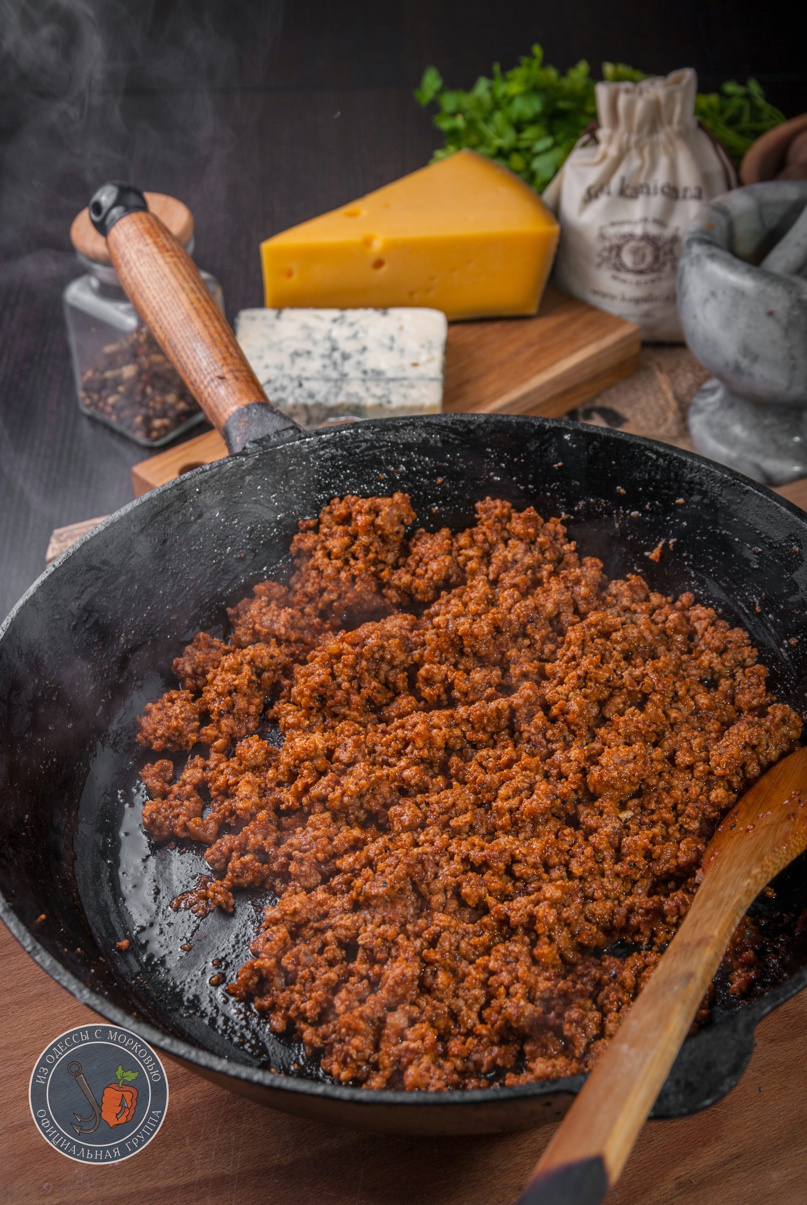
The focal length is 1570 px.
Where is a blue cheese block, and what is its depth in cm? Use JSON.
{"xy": [346, 362], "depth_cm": 70.4}
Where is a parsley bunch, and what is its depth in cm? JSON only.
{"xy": [564, 110], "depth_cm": 79.3}
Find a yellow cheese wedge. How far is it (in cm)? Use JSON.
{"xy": [422, 245], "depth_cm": 74.1}
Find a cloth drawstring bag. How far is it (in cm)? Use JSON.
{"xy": [636, 200], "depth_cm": 73.4}
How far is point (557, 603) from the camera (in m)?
0.593
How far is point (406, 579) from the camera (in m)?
0.606
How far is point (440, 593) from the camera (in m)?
0.611
